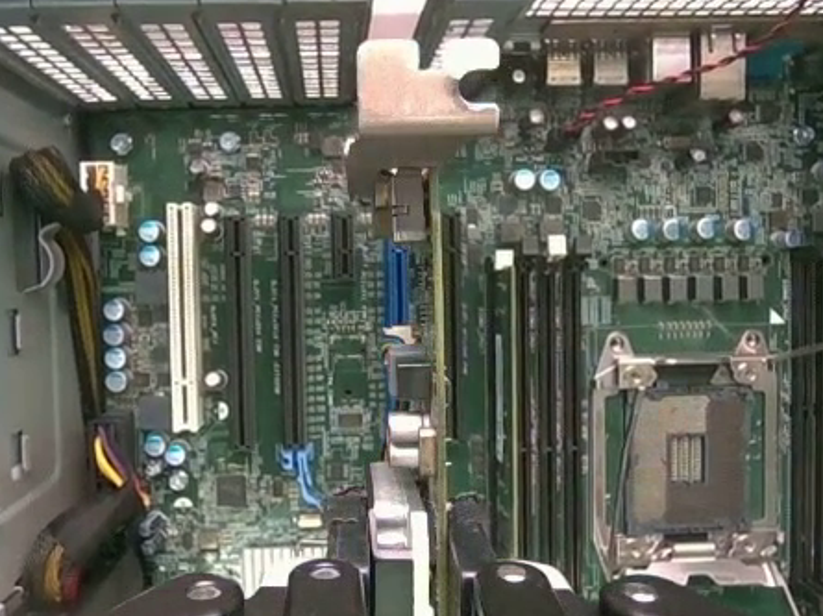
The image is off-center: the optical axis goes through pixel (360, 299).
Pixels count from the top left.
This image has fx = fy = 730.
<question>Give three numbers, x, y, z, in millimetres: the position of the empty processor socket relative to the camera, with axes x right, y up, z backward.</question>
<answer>(133, -67, -291)</answer>
